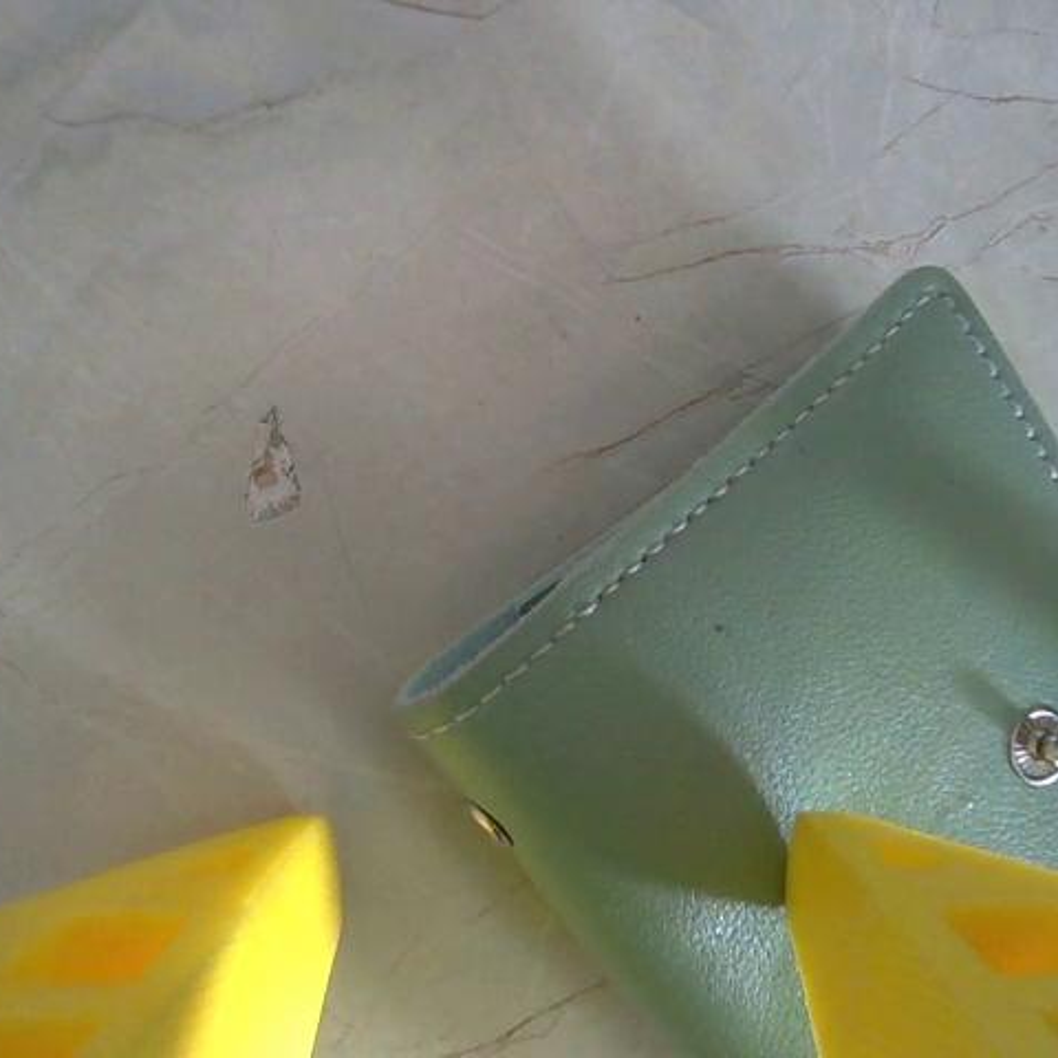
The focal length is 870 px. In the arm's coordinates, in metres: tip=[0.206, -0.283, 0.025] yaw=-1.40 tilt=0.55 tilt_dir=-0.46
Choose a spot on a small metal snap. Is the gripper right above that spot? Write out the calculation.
Small metal snap: at (1039, 748)
Where the gripper would land: (561, 859)
Error right in the image ≈ 0.054 m
Error up in the image ≈ 0.010 m
Image right, in the arm's axes = (cos(yaw), sin(yaw)) = (cos(-1.40), sin(-1.40)) = (0.170, -0.985)
Image up, in the arm's axes = (-sin(yaw), cos(yaw)) = (0.985, 0.170)
Move = error right × image right + error up × image up = 0.054 × (0.170, -0.985) + 0.010 × (0.985, 0.170) = (0.019, -0.051) m
Goal = tip + move = (0.206, -0.283) + (0.019, -0.051) = (0.225, -0.334) m
Distance to move = √(0.019² + (-0.051)²) = 0.054 m
Lined up (within 0.02 m)? 0.054 ≥ 0.02, so no
